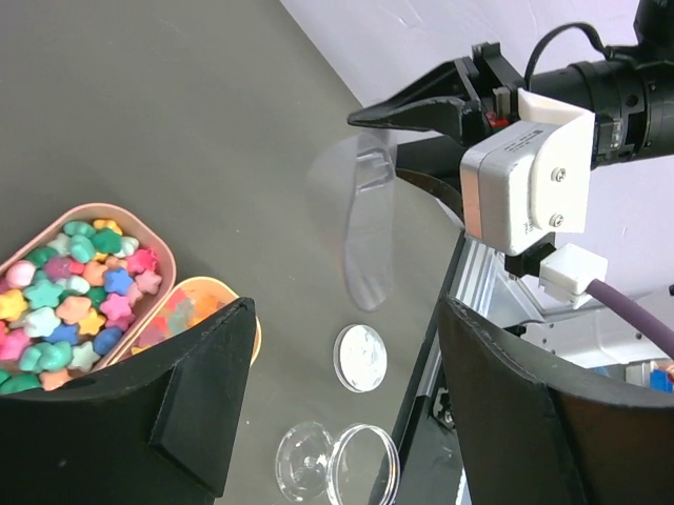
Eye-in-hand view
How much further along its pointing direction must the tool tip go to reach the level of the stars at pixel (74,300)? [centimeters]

9.3 centimeters.

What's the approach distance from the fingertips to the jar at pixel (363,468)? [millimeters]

40 millimeters.

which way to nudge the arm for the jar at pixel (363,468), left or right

Right.

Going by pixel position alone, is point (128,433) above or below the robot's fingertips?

Below.

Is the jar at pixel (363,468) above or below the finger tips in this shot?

Below.

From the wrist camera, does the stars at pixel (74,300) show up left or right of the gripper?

Left.

